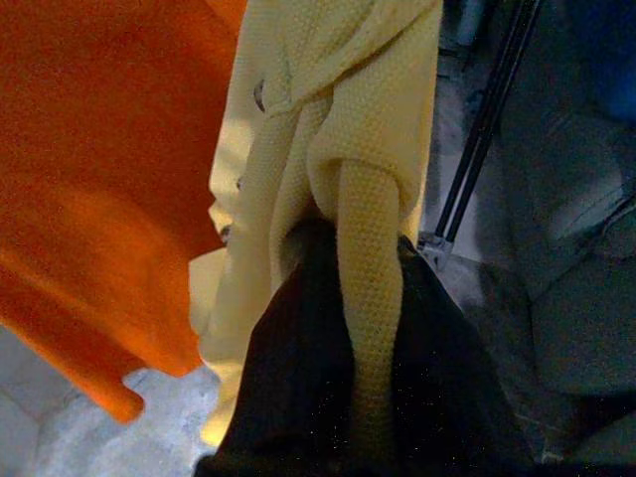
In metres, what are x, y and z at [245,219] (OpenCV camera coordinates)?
(-0.019, -0.003, 0.108)

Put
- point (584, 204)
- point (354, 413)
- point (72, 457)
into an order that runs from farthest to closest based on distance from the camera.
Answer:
point (72, 457) → point (584, 204) → point (354, 413)

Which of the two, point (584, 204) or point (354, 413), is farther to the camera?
point (584, 204)

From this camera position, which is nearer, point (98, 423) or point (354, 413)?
point (354, 413)

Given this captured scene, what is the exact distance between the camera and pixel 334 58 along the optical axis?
0.068m

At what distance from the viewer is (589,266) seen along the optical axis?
552 millimetres

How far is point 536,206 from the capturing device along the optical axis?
25.64 inches

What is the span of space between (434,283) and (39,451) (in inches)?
33.42

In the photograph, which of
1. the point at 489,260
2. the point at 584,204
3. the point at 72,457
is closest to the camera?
the point at 584,204

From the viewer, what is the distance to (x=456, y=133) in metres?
1.008

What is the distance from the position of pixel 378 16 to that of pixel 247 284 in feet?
0.271

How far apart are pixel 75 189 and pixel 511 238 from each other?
0.821 meters

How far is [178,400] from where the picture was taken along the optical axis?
27.54 inches

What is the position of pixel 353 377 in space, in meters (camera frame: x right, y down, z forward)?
(0.005, 0.021, 0.059)

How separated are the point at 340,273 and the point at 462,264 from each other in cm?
82.2

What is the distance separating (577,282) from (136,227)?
1.946 feet

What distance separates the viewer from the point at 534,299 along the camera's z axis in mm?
716

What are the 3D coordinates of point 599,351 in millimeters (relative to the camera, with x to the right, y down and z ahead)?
(377, 159, 529)

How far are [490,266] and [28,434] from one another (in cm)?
90.2

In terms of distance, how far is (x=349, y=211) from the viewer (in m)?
0.062

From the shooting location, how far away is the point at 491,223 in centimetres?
87.5

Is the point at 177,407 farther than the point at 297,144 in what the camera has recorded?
Yes

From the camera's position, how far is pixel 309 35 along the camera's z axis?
0.238ft
